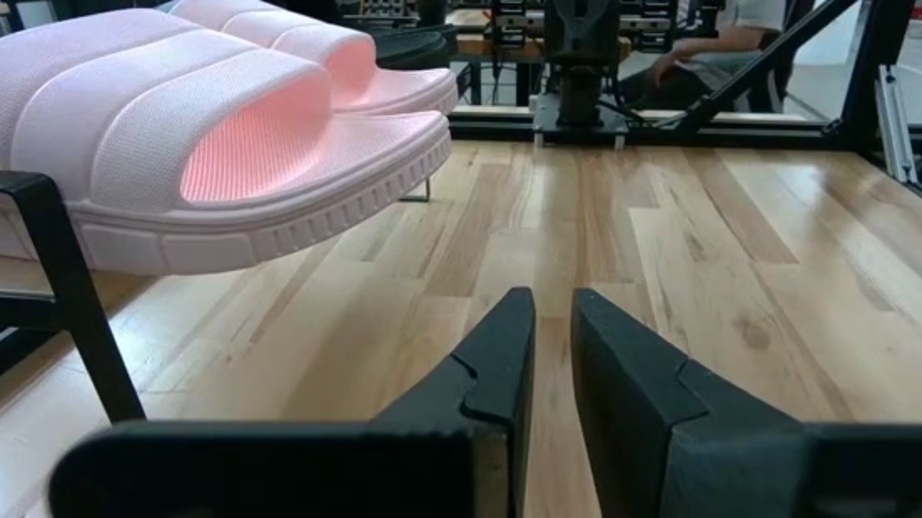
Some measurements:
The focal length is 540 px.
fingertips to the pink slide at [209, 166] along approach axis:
0.055m
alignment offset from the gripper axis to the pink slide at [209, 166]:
left by 0.098m; up by 0.018m
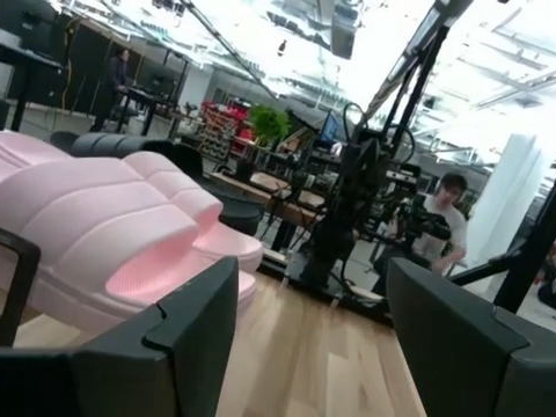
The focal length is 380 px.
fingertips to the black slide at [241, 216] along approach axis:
0.263m
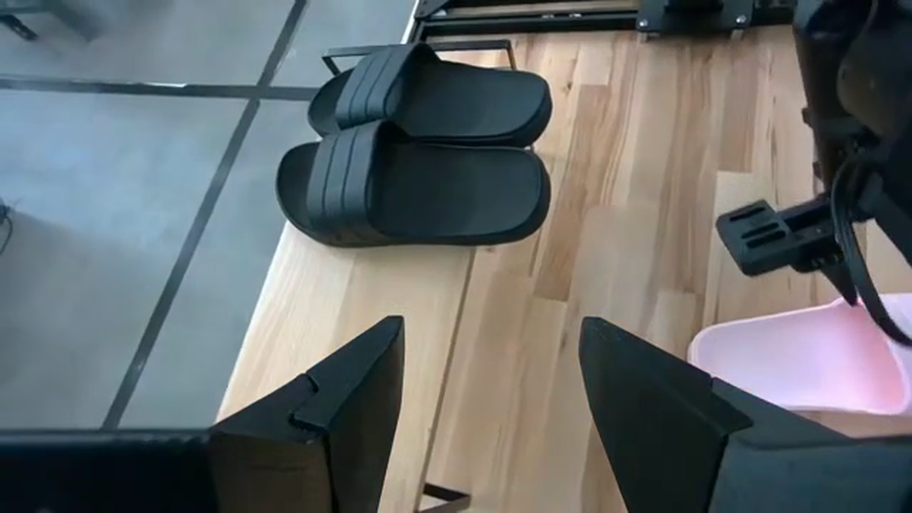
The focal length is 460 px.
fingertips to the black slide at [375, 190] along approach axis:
0.272m
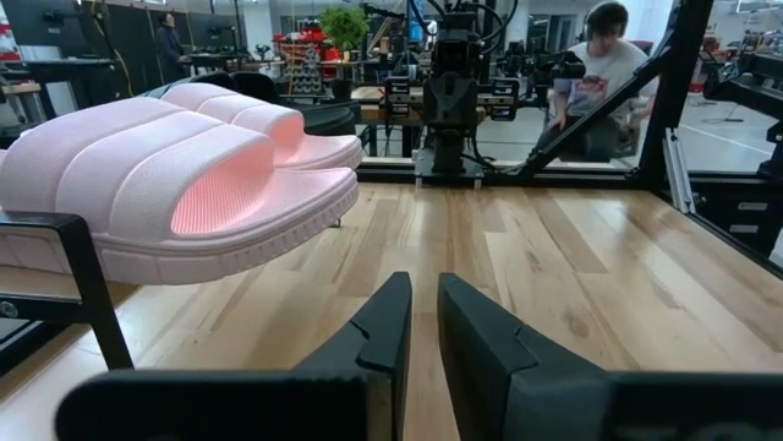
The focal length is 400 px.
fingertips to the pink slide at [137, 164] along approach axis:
0.062m
